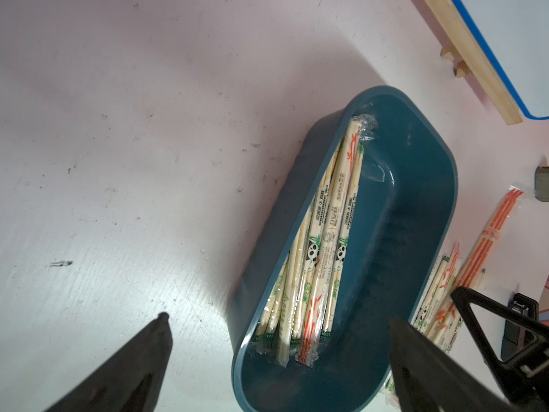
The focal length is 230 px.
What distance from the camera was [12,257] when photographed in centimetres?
13.8

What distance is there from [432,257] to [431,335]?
0.207 metres

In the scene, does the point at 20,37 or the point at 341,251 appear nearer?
the point at 20,37

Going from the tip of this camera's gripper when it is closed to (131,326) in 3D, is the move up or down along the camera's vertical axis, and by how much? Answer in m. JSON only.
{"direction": "down", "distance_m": 0.035}

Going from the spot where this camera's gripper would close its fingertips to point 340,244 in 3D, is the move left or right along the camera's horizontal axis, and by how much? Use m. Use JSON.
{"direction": "right", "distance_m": 0.070}

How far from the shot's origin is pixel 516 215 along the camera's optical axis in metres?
0.431

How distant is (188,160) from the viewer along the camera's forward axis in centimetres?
16.9

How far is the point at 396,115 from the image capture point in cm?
19.4

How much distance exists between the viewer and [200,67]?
0.163 meters

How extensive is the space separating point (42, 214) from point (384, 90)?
238mm

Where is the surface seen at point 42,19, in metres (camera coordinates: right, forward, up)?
(-0.129, 0.126, 0.097)

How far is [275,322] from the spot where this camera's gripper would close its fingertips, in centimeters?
14.1

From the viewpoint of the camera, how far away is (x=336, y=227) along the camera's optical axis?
24.0cm

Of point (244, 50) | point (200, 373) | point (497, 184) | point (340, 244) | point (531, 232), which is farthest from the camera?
point (531, 232)

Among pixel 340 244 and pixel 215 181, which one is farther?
pixel 340 244

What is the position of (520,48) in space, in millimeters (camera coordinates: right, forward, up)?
(253, 232, 152)

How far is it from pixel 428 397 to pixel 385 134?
200 mm

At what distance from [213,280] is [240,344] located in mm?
61

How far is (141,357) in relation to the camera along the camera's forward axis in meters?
0.078

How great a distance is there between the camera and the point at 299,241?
0.220 meters

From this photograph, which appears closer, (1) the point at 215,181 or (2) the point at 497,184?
(1) the point at 215,181

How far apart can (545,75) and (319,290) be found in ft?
1.097

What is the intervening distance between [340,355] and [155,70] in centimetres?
29.6

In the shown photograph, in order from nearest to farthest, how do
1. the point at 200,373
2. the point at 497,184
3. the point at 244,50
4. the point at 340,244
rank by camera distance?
the point at 244,50
the point at 200,373
the point at 340,244
the point at 497,184

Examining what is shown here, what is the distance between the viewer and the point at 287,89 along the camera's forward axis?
19.2cm

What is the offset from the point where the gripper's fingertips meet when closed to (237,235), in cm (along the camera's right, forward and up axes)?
(-3.2, 10.0, 2.6)

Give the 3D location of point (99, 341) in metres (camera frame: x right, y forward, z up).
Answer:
(-0.124, 0.165, -0.090)
